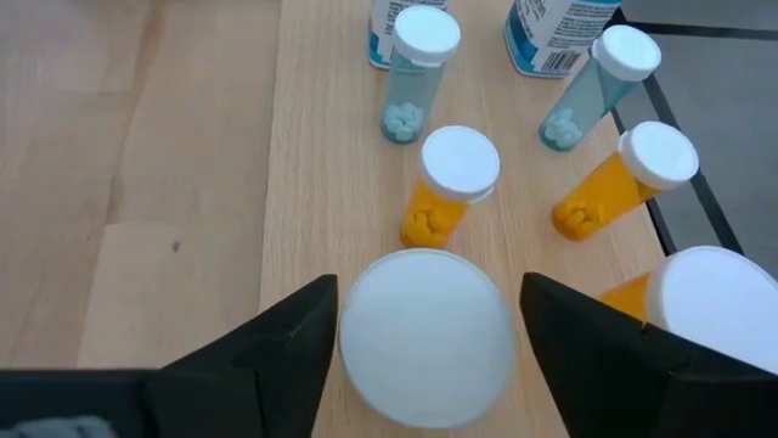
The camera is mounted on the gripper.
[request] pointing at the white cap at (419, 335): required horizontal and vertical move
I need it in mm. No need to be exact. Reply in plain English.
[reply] Getting the TCP in line with the white cap at (419, 335) takes 4 mm left and 0 mm down.
